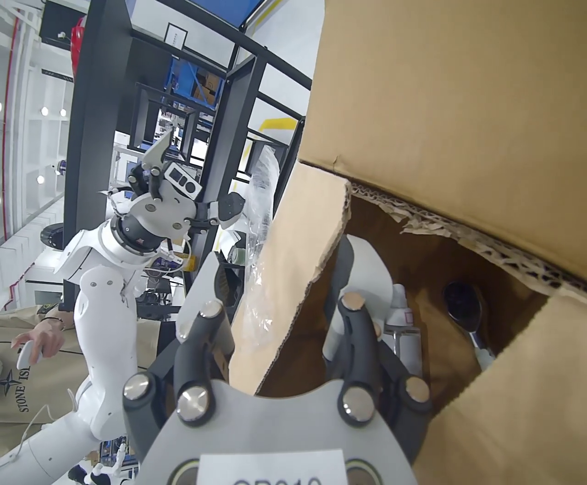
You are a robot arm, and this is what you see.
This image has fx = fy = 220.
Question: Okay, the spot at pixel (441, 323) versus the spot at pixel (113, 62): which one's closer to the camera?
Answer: The spot at pixel (441, 323)

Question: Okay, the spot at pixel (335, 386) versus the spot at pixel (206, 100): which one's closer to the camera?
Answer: The spot at pixel (335, 386)

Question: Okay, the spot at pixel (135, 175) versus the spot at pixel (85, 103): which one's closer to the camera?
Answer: The spot at pixel (135, 175)

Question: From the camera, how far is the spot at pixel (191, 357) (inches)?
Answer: 3 in

